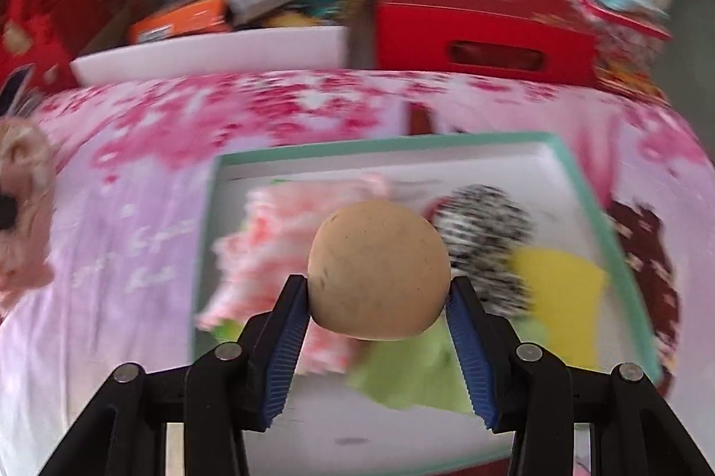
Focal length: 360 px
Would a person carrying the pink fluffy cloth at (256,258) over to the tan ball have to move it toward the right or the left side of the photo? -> right
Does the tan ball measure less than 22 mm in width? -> No
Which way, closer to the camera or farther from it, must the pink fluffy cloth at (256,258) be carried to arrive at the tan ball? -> closer
